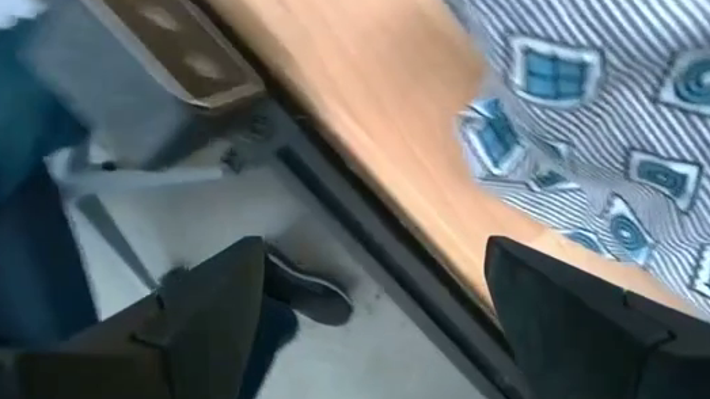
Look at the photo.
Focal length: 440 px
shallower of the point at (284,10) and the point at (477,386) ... The point at (284,10)
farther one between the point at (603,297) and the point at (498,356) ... The point at (498,356)
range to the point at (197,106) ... 110 millimetres
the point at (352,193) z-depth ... 168 millimetres
